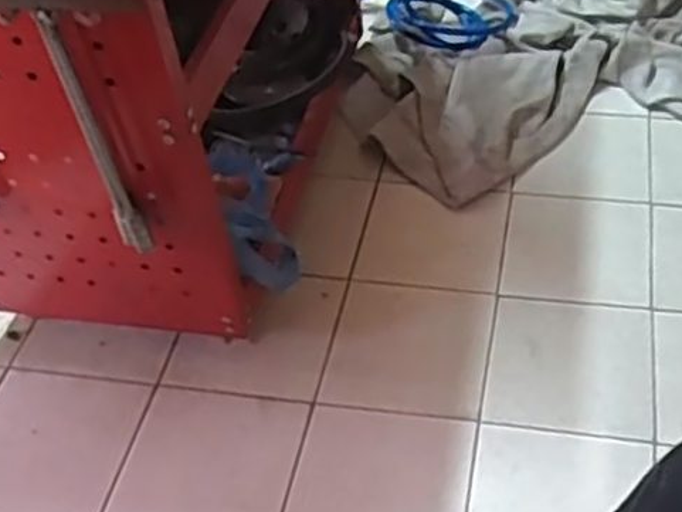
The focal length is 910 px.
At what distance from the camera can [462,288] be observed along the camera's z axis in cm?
124.1

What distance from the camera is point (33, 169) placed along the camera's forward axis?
3.258ft

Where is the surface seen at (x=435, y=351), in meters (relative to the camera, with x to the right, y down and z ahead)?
(0.124, 0.122, 1.171)

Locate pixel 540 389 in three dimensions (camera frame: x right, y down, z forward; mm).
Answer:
(247, 164, 1109)

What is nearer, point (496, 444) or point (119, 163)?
point (119, 163)

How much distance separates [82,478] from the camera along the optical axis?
1.100m

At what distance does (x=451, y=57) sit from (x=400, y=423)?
2.346 feet

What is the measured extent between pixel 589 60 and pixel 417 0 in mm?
328

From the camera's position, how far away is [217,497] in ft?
3.490

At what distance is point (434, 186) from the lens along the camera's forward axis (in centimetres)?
139.5

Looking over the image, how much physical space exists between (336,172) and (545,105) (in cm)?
35.0

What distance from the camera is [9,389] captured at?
3.939ft

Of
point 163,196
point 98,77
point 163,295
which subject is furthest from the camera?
point 163,295

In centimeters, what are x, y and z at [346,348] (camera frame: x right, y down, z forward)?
(0.9, 12.0, 119.2)

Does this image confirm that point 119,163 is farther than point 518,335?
No

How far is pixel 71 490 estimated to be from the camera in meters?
1.090

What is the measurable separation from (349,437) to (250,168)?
1.284 ft

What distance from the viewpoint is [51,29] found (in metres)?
0.782

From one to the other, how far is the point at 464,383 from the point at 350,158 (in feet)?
1.578

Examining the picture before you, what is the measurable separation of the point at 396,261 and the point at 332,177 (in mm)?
211

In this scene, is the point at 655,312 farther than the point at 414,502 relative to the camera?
Yes

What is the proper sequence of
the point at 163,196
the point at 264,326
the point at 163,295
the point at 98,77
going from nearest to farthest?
the point at 98,77 → the point at 163,196 → the point at 163,295 → the point at 264,326

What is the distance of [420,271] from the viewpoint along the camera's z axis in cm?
127.0
